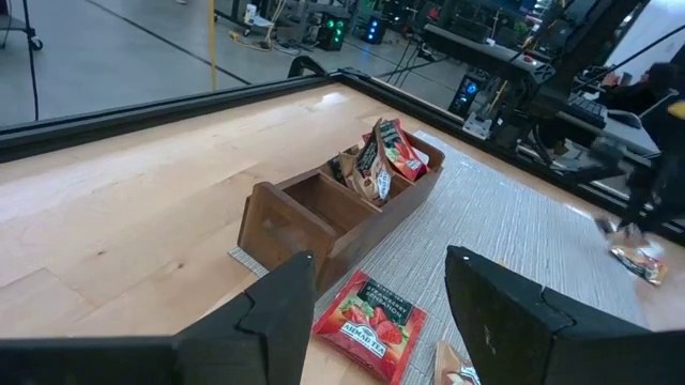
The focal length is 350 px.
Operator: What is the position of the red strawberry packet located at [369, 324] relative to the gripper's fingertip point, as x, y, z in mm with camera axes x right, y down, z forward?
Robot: (7, 73, 139)
